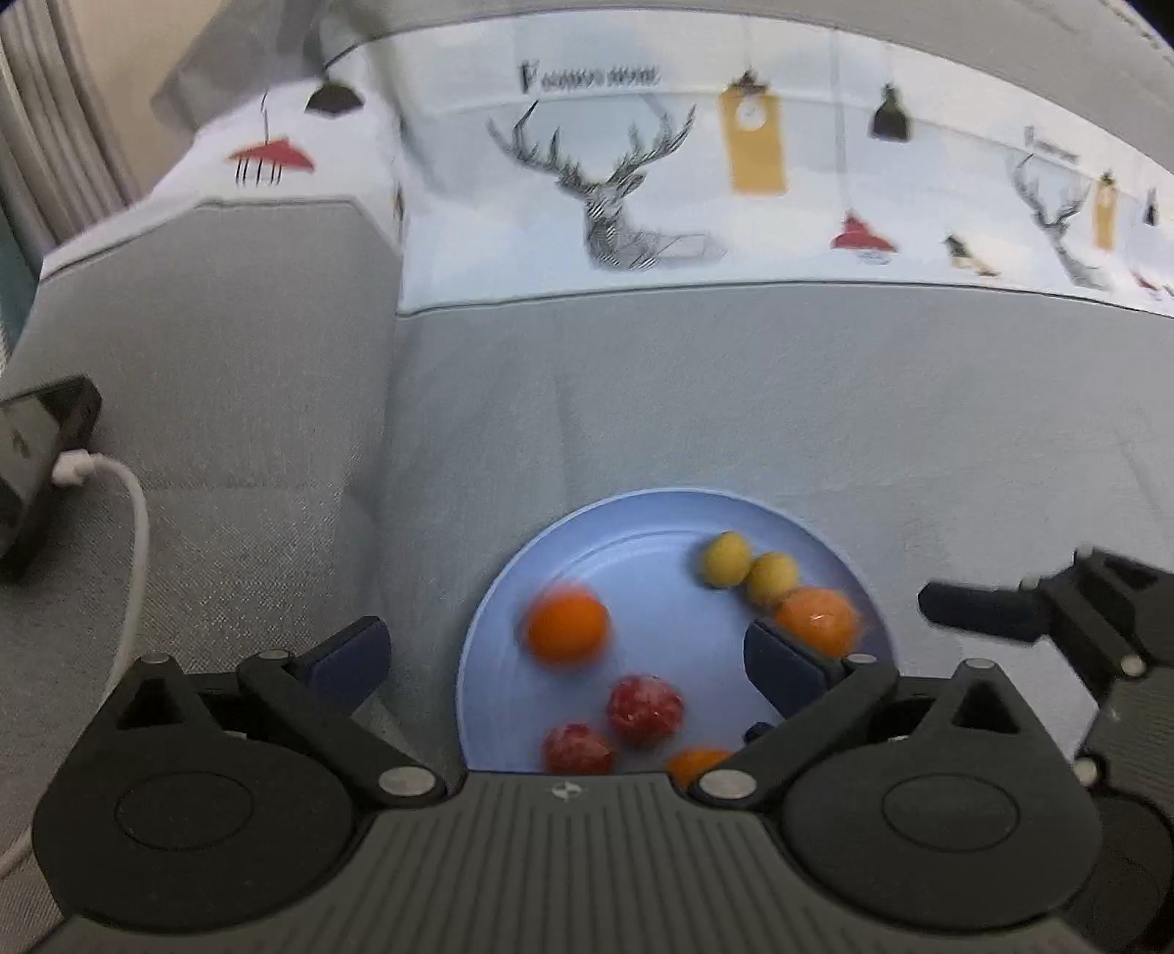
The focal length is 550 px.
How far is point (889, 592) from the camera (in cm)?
25.7
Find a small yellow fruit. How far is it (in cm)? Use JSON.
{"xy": [727, 558], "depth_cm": 25.2}
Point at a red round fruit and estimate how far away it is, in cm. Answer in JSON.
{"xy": [646, 710], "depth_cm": 20.8}
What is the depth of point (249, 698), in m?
0.079
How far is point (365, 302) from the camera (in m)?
0.274
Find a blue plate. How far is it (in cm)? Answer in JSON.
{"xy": [633, 548], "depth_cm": 27.1}
